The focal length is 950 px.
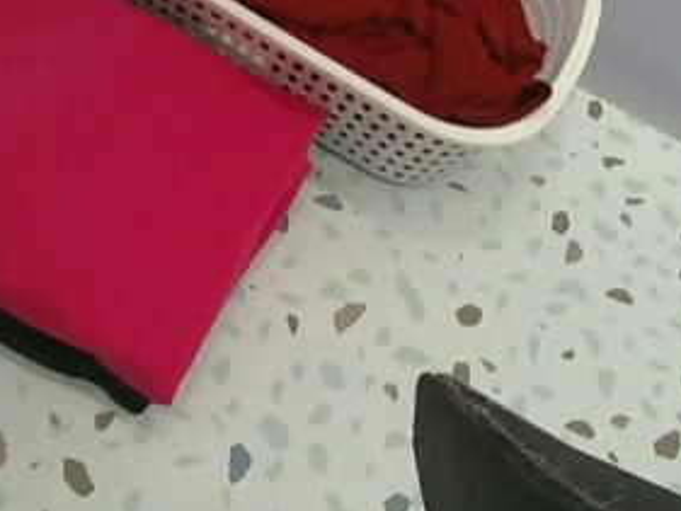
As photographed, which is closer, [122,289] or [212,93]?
[122,289]

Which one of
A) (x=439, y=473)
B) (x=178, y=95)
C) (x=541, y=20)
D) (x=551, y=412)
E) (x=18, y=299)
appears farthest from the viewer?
(x=541, y=20)

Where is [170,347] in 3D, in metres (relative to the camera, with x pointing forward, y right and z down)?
(0.470, -0.085, 0.046)

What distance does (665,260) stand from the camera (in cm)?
68.2

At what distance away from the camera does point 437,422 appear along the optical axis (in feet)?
0.461

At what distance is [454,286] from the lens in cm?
60.4

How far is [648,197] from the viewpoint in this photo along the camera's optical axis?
708 mm

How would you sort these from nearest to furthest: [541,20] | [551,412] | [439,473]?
[439,473]
[551,412]
[541,20]

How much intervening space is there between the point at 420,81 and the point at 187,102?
15.7 cm

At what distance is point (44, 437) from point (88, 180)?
0.135 m

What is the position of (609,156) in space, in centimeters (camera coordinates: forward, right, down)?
(71.5, 19.0, -7.2)

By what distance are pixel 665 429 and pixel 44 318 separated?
0.381 metres

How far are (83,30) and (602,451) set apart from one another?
1.275 feet

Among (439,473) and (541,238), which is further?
(541,238)

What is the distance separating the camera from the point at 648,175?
0.719 metres

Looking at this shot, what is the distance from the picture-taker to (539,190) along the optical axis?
673 mm

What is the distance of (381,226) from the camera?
60.8 cm

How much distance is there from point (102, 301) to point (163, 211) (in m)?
0.064

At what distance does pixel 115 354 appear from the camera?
45.6 cm

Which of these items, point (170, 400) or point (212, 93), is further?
point (212, 93)

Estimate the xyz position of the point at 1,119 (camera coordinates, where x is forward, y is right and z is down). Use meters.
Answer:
(0.480, -0.180, -0.072)

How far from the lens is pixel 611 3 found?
73.0 cm

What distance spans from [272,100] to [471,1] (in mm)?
170
